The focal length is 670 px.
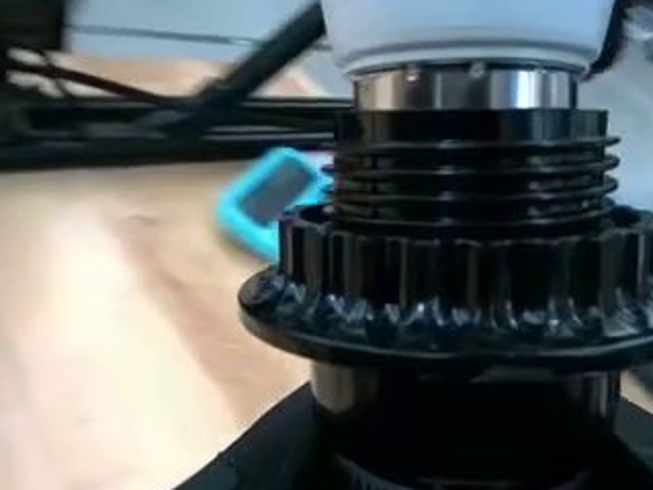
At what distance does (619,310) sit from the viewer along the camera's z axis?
0.069m

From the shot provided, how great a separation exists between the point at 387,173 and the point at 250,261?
0.408m

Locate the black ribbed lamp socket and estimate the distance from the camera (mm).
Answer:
[469, 300], 67 mm

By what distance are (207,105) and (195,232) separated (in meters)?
0.107

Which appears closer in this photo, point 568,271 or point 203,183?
point 568,271

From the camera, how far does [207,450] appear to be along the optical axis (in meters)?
0.341

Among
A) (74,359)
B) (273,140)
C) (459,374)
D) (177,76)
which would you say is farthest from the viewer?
(177,76)

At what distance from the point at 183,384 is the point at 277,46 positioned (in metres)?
0.285

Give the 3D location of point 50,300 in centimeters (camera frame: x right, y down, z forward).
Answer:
(-15.9, 3.3, 39.9)

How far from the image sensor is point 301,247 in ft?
0.258

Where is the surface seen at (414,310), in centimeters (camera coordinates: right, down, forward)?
(0.9, 0.7, 6.9)

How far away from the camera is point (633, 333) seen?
0.219 ft

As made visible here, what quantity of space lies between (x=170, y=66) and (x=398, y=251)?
0.657 m

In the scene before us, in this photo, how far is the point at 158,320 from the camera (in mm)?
407

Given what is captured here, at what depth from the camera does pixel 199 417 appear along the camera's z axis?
0.357 metres

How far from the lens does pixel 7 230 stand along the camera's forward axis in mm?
437

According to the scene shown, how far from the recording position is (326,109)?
0.661 meters

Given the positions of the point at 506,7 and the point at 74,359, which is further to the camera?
the point at 74,359
